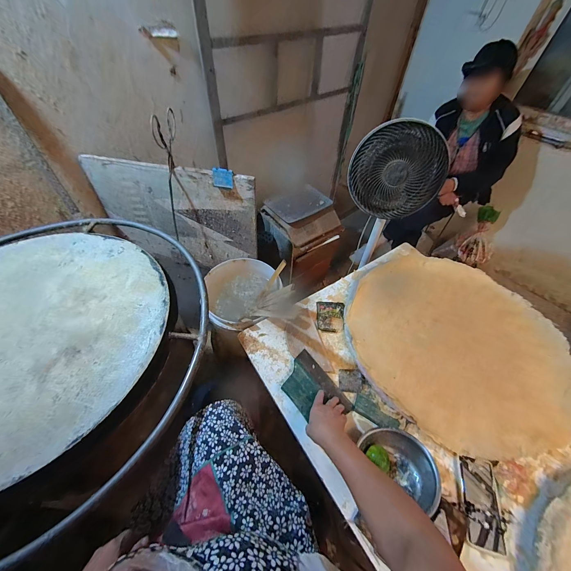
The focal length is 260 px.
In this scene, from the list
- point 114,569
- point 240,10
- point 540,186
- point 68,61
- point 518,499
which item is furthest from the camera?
point 540,186

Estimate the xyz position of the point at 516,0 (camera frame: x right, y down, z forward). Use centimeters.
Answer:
(112.1, -138.6, 124.1)

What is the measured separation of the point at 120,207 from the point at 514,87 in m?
2.134

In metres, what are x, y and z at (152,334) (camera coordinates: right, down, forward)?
(-0.304, 0.113, 0.583)

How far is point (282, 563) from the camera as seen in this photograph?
0.836ft

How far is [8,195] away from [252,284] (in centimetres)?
83.1

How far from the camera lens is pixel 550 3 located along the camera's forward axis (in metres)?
1.203

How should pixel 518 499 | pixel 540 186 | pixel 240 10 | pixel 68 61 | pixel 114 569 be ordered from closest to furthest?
pixel 114 569, pixel 518 499, pixel 68 61, pixel 240 10, pixel 540 186

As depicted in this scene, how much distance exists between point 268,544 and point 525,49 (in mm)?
2235

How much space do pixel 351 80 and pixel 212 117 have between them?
33.09 inches

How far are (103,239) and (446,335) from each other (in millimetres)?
1078

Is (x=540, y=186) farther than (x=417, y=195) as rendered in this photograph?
Yes

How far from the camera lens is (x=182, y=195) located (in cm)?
91.2

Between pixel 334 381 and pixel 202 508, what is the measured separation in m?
0.398

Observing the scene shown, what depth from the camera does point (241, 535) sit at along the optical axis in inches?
11.01

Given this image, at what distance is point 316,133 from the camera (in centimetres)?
140.9

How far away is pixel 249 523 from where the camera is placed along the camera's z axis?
16.89 inches

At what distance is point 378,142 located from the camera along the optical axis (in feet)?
2.498

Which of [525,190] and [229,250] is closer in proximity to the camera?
[229,250]

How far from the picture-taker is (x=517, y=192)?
1615 millimetres

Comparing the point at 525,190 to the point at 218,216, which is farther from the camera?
the point at 525,190

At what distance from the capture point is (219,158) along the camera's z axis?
1.138 m

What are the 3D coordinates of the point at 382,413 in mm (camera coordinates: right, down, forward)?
(250, 329, 659)
